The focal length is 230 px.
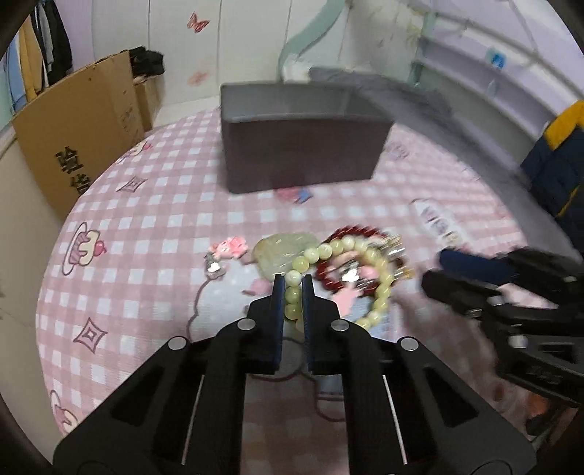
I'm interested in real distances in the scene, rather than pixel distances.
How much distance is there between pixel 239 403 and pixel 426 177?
0.909ft

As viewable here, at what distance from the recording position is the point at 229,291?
0.127 meters

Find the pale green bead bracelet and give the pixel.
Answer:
(380, 289)

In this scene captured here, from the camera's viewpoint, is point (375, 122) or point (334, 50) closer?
point (375, 122)

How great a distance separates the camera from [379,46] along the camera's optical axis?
113.9 centimetres

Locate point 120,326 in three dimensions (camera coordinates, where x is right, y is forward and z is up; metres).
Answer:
(-0.106, 0.098, -0.062)

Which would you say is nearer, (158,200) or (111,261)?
(111,261)

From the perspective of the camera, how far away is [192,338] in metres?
0.105

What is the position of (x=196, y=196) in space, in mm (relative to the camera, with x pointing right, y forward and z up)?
(-79, 172, 23)

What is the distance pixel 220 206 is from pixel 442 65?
188.9 cm

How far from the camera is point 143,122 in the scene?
0.799 meters

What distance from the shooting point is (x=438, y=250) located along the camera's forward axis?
163 millimetres

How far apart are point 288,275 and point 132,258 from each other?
111mm

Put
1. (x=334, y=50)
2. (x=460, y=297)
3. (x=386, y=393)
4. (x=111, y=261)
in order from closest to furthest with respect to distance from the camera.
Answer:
1. (x=386, y=393)
2. (x=460, y=297)
3. (x=111, y=261)
4. (x=334, y=50)

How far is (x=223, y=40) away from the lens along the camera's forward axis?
883 millimetres

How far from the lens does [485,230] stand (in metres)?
0.189

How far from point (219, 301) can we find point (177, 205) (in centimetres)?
8.9

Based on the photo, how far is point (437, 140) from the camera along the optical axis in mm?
790
